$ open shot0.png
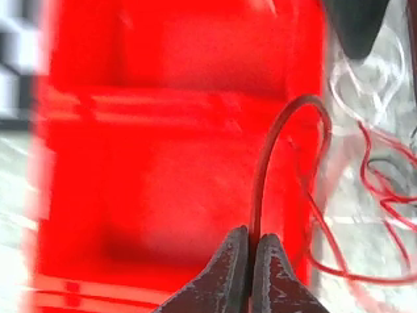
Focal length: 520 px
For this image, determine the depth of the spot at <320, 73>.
342 millimetres.

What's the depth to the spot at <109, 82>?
413 millimetres.

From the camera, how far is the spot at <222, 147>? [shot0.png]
393 millimetres.

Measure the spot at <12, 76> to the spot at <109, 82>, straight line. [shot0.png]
84 millimetres.

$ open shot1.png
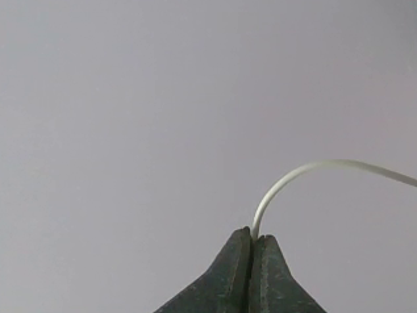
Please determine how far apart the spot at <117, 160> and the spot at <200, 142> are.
115 millimetres.

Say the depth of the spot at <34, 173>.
724 millimetres.

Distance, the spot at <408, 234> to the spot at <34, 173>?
525 millimetres.

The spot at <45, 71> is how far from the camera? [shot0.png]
354 millimetres.

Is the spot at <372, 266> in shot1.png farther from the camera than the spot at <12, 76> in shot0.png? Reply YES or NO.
YES.

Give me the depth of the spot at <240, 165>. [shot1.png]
724 millimetres.

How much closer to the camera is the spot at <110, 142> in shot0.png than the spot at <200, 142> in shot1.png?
316 millimetres.

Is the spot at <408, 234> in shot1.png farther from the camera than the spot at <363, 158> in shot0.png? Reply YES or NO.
YES.

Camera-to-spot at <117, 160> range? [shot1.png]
727 millimetres.

